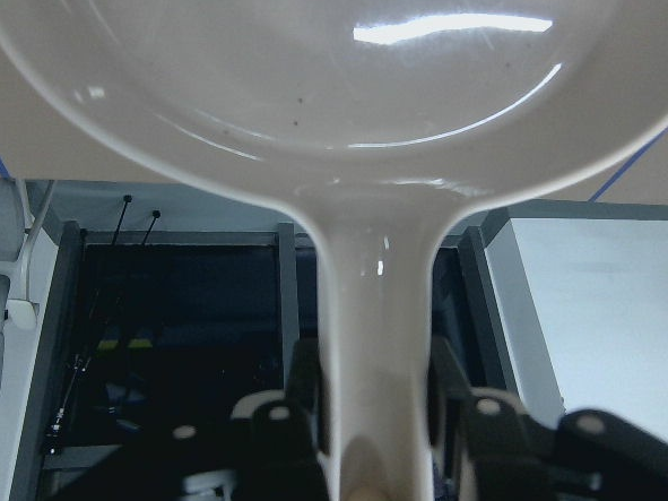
Could you tell me how far apart pixel (432, 231) and pixel (517, 158) really are?
4.3cm.

Compare the depth of pixel (623, 86) and pixel (338, 459). Which is farther?
Pixel (623, 86).

how far away is pixel (517, 158) from the camera in this shot
16.2cm.

Estimate how far from the lens pixel (188, 102) is.
17.7cm.

Estimate the distance from the camera to pixel (442, 203).
14.5cm.

how far is it pixel (338, 459) to pixel (442, 203)
7.3cm.

Pixel (432, 231) nearer to the lens than pixel (537, 91)? (Y/N)
Y.

